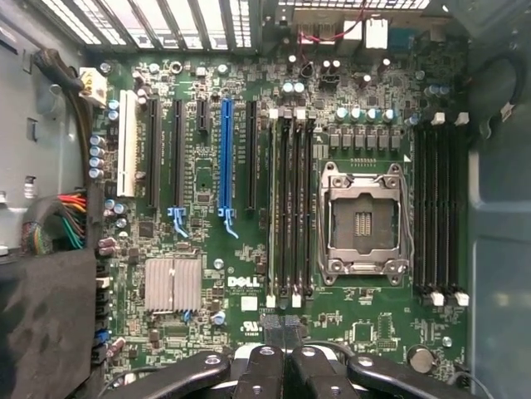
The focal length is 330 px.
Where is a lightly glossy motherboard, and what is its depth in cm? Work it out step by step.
Position in the image: (283, 184)
Endpoints: (105, 209), (465, 209)
Size in pixels = 465 - 105 = 360 px
Actual size ~ 30.5 cm
Depth = focal length * actual size / size in pixels = 330 * 30.5 / 360 = 28.0 cm
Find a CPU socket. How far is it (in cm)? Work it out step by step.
Position in the image: (360, 219)
Endpoints: (362, 274), (363, 173)
Size in pixels = sqrt((363 - 362)**2 + (274 - 173)**2) = 101 px
Actual size ~ 8.5 cm
Depth = focal length * actual size / size in pixels = 330 * 8.5 / 101 = 27.8 cm
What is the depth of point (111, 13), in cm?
22.6
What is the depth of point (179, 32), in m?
0.251
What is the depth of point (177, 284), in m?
0.267
